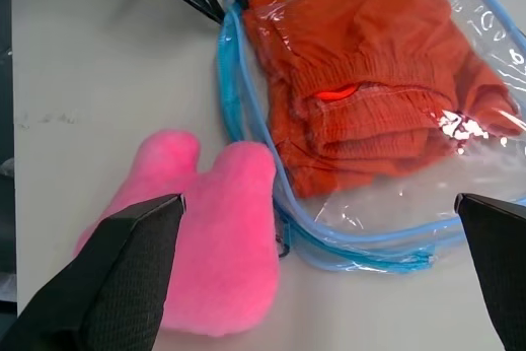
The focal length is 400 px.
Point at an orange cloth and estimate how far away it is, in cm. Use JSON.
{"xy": [364, 55], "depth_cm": 25.8}
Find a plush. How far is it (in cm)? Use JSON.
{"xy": [222, 289], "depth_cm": 16.4}
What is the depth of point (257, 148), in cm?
19.7
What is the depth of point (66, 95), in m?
0.283
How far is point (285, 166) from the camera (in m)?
0.231
